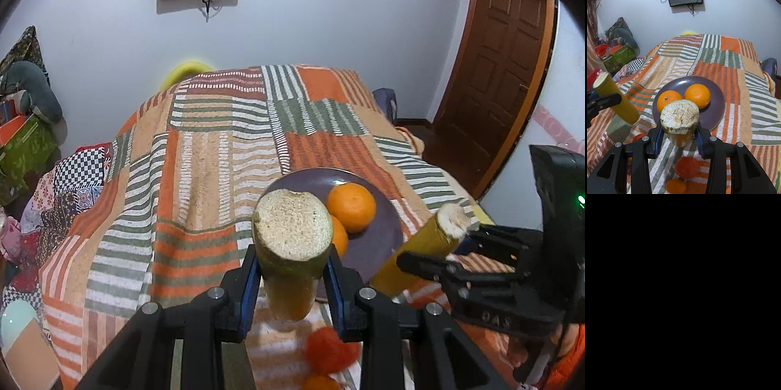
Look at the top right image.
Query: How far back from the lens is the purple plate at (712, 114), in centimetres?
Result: 20.7
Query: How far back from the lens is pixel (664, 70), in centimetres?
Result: 37.6
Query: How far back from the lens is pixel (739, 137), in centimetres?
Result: 16.1
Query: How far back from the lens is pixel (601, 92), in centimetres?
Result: 9.7
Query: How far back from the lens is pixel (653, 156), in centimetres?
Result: 6.1
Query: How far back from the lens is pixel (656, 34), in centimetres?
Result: 108.7
